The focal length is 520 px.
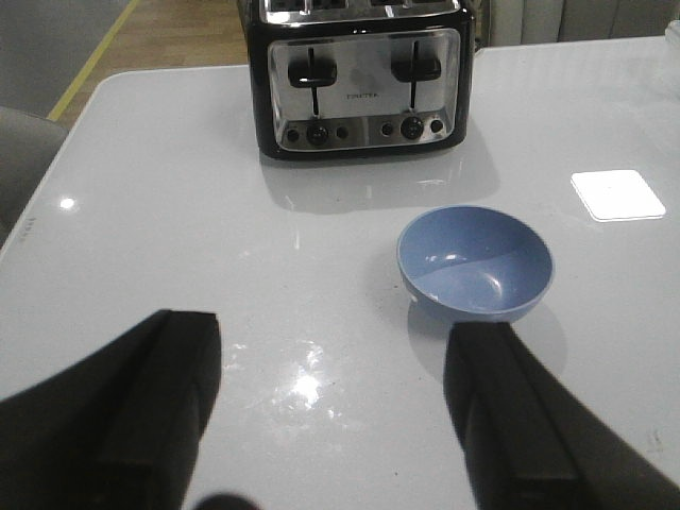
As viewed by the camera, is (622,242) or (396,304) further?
(622,242)

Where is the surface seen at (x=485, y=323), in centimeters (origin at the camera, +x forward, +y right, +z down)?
(11.0, 3.0, 1.9)

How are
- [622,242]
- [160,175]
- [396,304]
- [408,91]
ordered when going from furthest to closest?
1. [160,175]
2. [408,91]
3. [622,242]
4. [396,304]

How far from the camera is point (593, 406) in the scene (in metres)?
0.41

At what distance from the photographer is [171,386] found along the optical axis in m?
0.09

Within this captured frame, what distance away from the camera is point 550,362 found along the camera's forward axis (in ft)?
1.45

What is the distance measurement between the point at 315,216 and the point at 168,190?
0.630ft

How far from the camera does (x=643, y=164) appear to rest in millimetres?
642

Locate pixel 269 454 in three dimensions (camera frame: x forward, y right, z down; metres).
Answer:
(0.395, -0.054, 0.168)

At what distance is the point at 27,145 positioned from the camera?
71.3cm

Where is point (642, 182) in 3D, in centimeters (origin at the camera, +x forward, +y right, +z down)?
(61.6, 35.3, -5.7)

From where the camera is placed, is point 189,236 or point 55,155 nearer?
point 189,236

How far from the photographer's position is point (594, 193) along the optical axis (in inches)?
23.74

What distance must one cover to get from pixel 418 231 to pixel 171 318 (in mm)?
407

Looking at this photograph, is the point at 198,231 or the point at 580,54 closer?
the point at 198,231

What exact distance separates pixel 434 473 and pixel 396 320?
140 mm

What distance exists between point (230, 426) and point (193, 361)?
1.142 feet

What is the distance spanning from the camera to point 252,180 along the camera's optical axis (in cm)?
65.4

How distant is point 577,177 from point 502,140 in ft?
0.37

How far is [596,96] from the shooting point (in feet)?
2.53

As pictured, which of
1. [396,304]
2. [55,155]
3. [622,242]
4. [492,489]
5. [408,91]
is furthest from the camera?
[55,155]

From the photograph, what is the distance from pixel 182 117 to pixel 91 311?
366 mm

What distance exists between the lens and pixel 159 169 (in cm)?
68.0
